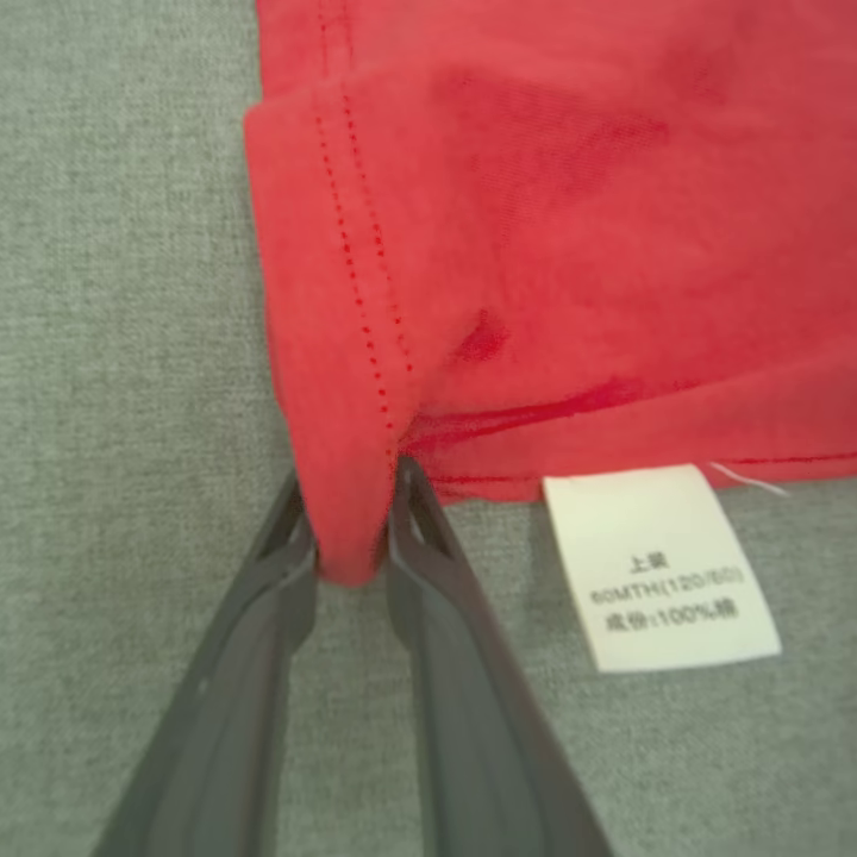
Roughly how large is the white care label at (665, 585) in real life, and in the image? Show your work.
Physical size ≈ 3.1 cm
Endpoints: (631, 471), (690, 666)
Apparent size = √((690 - 631)² + (666 - 471)²) = 204 px
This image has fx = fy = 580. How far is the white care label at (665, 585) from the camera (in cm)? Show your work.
Depth = focal length × physical size / apparent size = 580 × 3.1 / 204 = 8.8 cm
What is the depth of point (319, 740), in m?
0.089
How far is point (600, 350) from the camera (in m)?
0.101
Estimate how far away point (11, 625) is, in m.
0.088
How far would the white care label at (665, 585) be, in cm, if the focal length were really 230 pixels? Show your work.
Depth = focal length × physical size / apparent size = 230 × 3.1 / 204 = 3.5 cm
